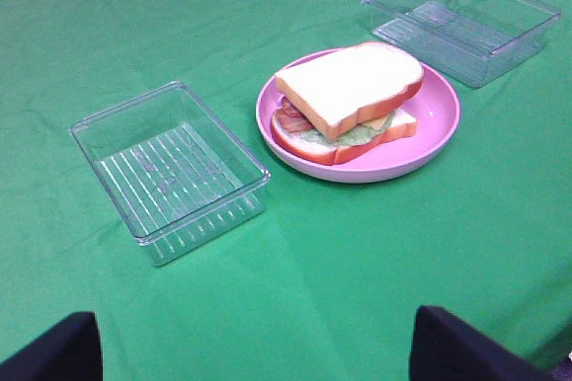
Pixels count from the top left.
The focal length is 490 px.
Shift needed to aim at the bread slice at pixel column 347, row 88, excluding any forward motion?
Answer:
right 3.9 in, up 0.7 in
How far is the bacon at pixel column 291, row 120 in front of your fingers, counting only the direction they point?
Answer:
16.0 in
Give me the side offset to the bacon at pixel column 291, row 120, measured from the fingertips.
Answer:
right 1.8 in
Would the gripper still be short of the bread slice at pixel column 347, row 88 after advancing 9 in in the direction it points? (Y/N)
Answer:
Y
